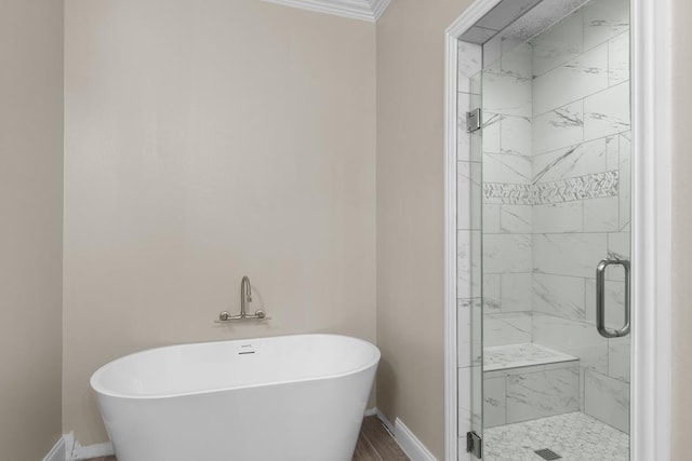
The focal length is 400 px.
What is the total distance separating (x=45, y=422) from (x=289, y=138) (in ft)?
6.88

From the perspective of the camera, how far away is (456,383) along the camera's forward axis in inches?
73.4

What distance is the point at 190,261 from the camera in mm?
2492

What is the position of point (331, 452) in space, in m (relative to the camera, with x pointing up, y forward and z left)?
(-1.10, 1.96, 0.07)

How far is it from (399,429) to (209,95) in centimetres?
238

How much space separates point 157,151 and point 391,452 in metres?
2.27

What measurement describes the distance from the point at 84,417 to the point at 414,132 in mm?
2510

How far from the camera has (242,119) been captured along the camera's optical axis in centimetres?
260

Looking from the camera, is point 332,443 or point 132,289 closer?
point 332,443

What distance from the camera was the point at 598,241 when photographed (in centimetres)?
149

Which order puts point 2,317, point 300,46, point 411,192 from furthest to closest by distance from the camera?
1. point 300,46
2. point 411,192
3. point 2,317

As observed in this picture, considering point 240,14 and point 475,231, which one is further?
point 240,14

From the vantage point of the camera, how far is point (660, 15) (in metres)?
1.00

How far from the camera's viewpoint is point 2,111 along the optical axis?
1.66 metres

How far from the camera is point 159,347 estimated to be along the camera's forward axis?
2.42m

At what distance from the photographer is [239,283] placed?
2582 mm

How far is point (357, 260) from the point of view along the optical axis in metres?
2.80

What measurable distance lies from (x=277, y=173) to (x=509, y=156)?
1.46 m

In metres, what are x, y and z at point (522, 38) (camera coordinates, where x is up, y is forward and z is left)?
(0.94, 1.93, -0.86)

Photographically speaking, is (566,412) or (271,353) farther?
(271,353)

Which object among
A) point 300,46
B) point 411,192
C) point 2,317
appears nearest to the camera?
point 2,317

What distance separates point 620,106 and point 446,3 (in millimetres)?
992

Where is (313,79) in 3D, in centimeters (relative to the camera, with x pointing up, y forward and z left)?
(104, 274, 23)
